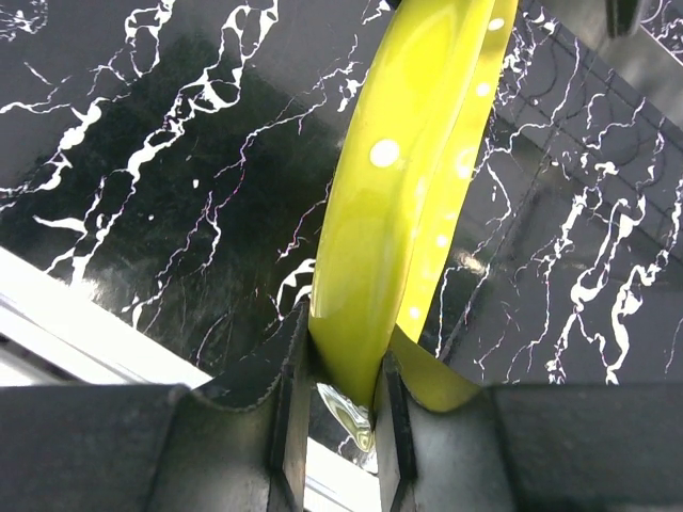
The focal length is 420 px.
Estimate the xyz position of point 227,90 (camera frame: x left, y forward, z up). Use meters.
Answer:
(0.070, 0.246, 0.101)

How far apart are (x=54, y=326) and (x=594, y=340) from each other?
13.34 inches

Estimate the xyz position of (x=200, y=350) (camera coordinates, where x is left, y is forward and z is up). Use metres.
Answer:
(0.077, 0.219, -0.047)

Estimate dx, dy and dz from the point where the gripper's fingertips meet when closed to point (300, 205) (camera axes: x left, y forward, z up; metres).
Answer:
(0.025, 0.099, 0.052)

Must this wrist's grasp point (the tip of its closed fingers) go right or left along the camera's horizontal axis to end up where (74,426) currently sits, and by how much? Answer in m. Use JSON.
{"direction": "left", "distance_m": 0.019}

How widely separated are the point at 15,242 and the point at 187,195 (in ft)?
0.274

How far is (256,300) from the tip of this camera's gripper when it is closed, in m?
0.096

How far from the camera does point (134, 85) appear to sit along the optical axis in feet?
0.755

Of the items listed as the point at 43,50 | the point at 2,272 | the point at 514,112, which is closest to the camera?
the point at 2,272

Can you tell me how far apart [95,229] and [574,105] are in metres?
0.351

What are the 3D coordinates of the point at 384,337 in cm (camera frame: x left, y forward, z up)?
(-1.0, 10.5, -1.9)

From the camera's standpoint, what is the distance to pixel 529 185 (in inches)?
11.99

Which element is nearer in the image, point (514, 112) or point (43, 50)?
point (43, 50)

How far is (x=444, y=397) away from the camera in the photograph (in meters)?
0.071

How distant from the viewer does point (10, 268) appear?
199 millimetres

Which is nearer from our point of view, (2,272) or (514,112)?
(2,272)

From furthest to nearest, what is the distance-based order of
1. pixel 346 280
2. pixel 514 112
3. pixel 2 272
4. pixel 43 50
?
1. pixel 514 112
2. pixel 43 50
3. pixel 2 272
4. pixel 346 280

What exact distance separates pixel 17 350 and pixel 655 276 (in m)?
0.426

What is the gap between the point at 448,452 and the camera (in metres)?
0.051

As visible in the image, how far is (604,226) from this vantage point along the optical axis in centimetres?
32.1

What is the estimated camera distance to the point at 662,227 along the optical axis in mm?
341

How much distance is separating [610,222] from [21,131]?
0.391 meters

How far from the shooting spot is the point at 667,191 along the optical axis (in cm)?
34.9

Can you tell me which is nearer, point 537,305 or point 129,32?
point 129,32

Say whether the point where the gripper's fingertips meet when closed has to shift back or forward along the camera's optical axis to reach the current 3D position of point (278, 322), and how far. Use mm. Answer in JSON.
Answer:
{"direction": "forward", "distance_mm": 85}

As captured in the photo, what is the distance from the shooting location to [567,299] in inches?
11.76

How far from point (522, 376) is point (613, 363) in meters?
0.082
